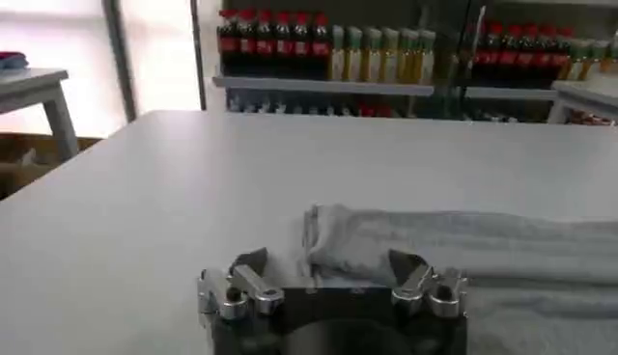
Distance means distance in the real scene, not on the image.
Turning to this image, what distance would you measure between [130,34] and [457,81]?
1719 mm

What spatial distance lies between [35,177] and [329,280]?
193.6 cm

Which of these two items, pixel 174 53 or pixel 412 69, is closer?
pixel 412 69

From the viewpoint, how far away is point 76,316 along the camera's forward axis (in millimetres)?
174

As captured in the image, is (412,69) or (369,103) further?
(369,103)

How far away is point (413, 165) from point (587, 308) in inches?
8.86

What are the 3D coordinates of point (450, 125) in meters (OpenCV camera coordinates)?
(0.247, -0.098, 0.558)

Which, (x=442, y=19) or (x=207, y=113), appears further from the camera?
(x=442, y=19)

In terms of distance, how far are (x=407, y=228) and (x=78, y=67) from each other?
2.24 metres

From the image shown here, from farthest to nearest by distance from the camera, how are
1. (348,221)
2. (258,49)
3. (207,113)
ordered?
(258,49)
(207,113)
(348,221)

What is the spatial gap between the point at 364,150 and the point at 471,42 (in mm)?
935

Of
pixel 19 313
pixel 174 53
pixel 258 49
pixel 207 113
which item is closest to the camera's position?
pixel 19 313

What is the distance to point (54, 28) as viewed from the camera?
1752mm

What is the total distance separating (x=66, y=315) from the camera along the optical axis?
0.572 feet

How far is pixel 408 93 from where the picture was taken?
128.8 cm

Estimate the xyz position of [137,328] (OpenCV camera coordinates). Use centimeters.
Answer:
(-9.3, 7.9, 17.0)

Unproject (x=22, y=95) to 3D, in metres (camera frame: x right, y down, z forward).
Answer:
(-0.707, -0.210, 0.779)

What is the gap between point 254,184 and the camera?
1.079 ft

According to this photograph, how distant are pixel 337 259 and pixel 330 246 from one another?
13mm

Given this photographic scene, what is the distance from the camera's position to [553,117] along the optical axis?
119.6cm

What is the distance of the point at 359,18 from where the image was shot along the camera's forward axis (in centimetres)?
149.1

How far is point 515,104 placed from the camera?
152.2 centimetres

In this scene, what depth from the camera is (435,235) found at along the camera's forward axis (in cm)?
25.8
